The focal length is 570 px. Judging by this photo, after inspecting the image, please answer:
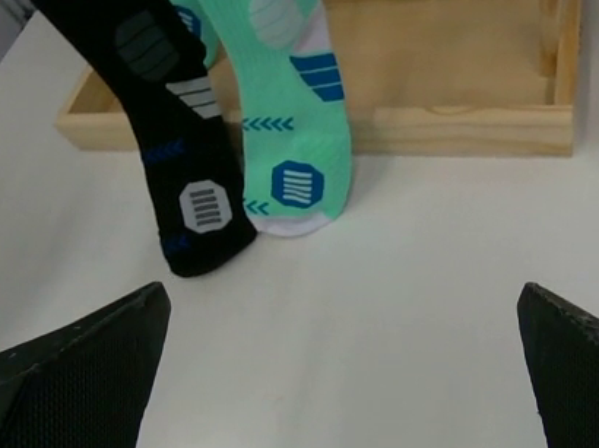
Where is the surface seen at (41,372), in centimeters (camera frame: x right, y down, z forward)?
(-4.0, 2.3, 9.3)

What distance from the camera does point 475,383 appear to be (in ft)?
1.356

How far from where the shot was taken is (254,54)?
1.382 ft

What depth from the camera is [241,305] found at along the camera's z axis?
52.4cm

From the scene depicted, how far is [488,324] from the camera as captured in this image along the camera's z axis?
43.2 cm

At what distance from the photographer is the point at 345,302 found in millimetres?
488

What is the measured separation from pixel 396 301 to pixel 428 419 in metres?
0.099

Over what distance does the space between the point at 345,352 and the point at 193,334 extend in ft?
0.479

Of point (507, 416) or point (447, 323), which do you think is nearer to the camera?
point (507, 416)

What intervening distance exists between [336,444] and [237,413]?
89mm

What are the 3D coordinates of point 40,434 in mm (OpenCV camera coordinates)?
(-40, 33, 92)

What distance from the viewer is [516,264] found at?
0.449 metres

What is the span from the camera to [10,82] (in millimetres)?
876

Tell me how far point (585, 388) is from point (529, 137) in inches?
16.18

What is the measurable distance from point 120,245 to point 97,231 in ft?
0.139

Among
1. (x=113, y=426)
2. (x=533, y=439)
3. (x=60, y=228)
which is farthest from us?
(x=60, y=228)

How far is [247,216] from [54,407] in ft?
1.504

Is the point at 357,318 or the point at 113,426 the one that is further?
the point at 357,318

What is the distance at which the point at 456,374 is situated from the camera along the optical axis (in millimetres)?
422

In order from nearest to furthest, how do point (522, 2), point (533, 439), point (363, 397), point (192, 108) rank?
1. point (533, 439)
2. point (363, 397)
3. point (192, 108)
4. point (522, 2)

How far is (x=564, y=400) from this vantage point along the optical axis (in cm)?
11.4

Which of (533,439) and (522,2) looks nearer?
(533,439)

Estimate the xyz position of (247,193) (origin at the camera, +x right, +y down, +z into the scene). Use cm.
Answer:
(-4.5, -2.7, 51.9)
